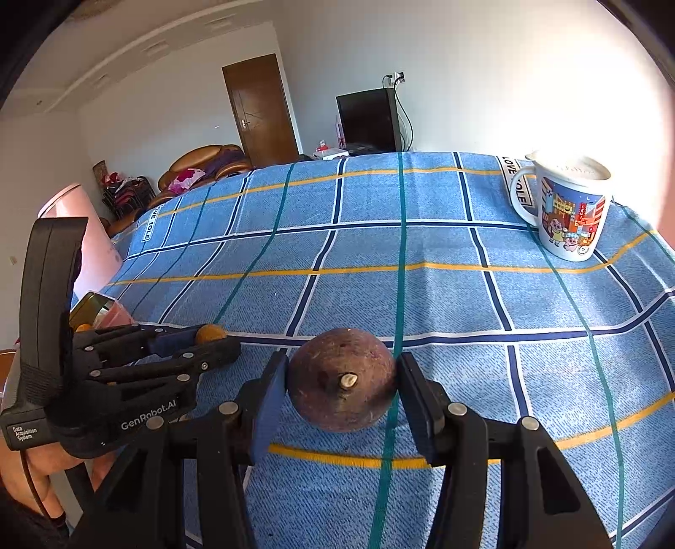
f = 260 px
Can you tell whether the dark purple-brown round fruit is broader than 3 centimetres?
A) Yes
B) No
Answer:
A
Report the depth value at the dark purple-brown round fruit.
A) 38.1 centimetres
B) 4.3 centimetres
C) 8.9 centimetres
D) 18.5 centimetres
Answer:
C
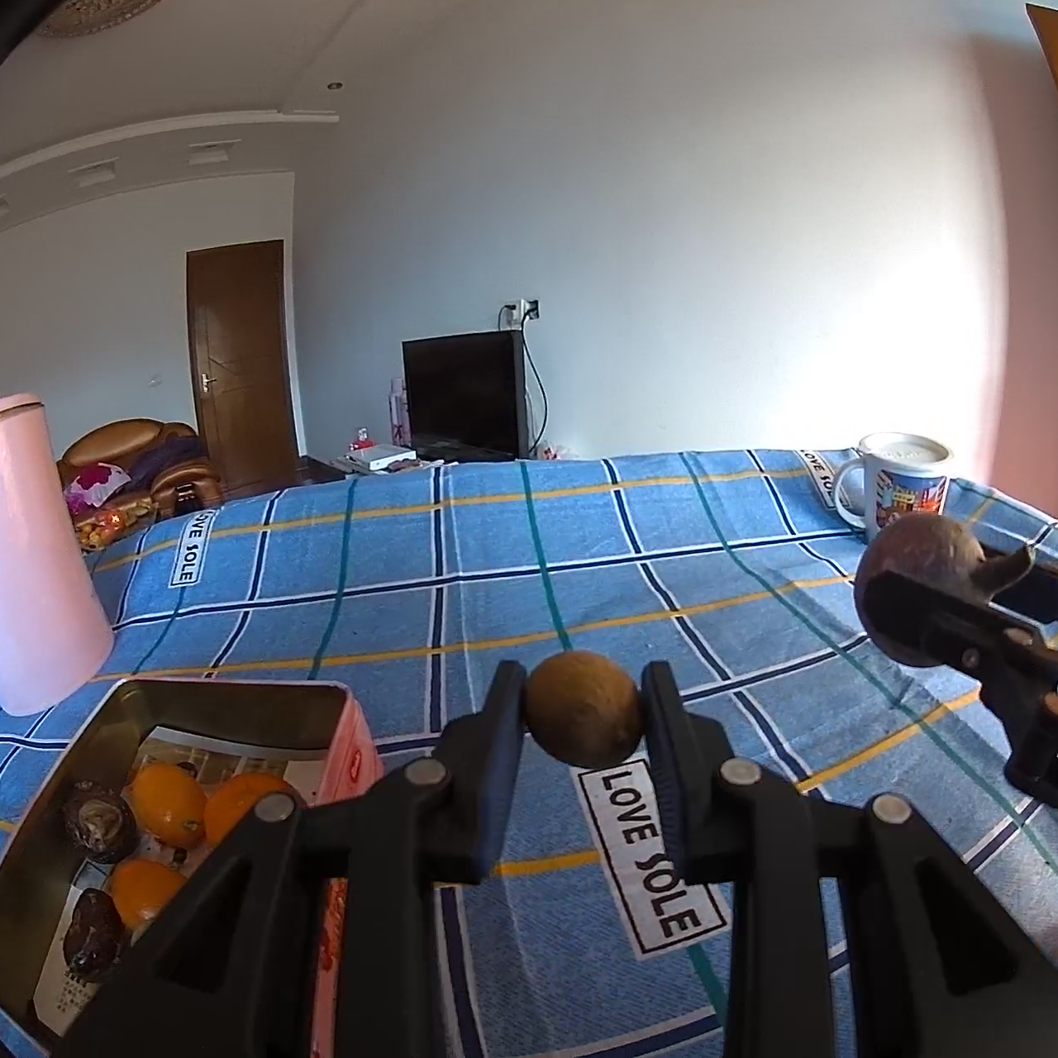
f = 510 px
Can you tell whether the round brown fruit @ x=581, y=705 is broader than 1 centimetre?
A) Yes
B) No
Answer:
A
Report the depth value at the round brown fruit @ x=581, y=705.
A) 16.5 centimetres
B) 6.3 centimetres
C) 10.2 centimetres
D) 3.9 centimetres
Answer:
C
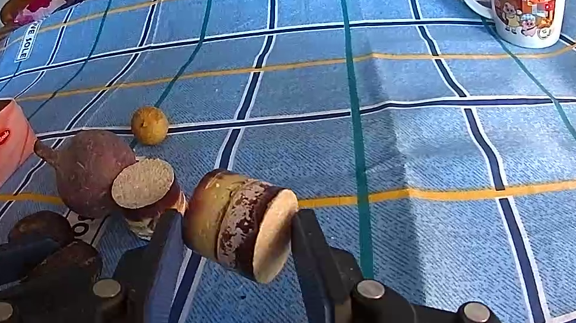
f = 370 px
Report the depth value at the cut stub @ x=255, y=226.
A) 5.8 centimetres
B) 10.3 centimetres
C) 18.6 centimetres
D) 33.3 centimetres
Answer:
B
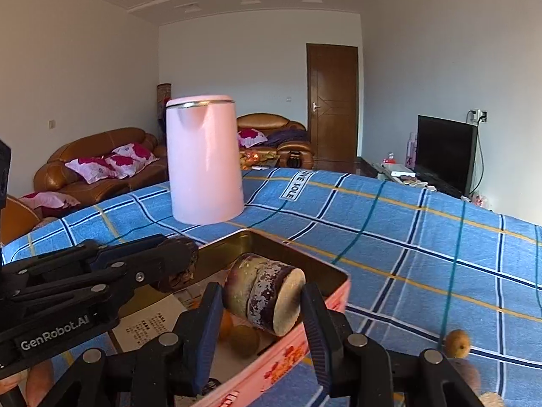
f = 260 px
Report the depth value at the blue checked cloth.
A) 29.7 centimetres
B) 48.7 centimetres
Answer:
A
